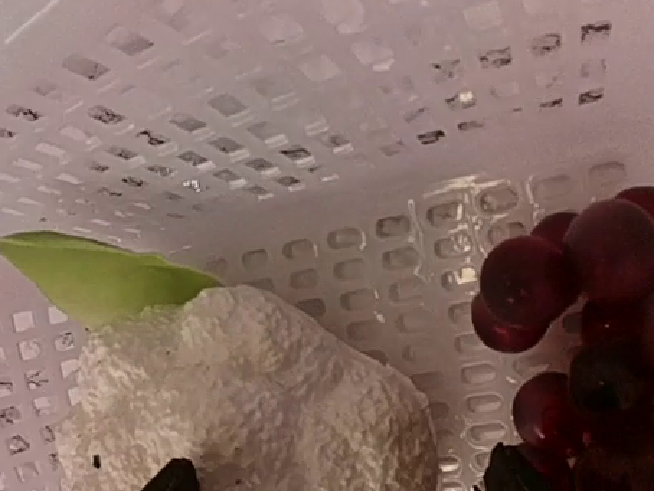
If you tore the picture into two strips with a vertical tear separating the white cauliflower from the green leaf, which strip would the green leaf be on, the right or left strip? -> Left
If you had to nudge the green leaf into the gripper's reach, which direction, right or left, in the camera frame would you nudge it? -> Right
